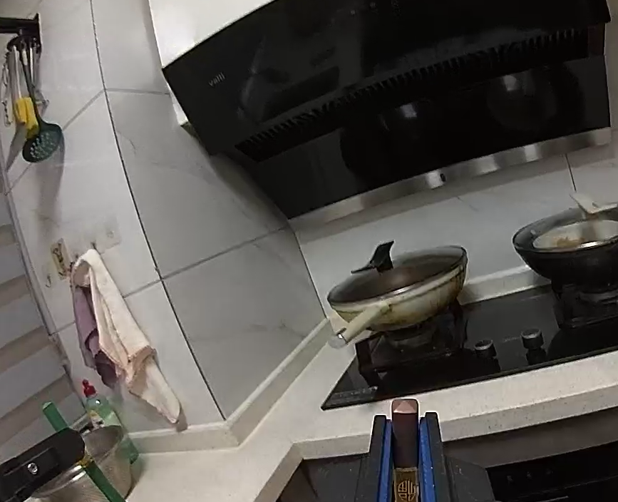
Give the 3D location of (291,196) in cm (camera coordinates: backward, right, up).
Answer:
(-118.7, -5.0, 14.6)

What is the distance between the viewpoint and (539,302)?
0.912 m

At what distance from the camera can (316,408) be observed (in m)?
0.858

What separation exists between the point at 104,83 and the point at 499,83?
32.53 inches

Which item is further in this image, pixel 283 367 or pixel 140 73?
pixel 283 367

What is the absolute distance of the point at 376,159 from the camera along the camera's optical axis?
1.068 metres

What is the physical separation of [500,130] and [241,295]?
0.713 metres

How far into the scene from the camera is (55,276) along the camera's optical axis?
950 millimetres

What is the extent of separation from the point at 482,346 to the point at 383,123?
1.829 ft

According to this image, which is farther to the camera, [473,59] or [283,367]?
[283,367]

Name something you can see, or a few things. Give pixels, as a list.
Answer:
- green chopstick [118,500]

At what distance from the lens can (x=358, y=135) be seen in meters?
1.032

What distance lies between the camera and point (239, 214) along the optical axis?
109.8 centimetres

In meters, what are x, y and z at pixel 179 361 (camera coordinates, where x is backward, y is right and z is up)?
(-0.829, -0.260, -0.205)

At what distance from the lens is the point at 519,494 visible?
61.6 cm

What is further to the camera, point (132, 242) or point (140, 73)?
point (140, 73)

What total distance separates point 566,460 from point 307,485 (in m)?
0.474

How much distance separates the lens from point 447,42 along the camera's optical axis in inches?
29.18
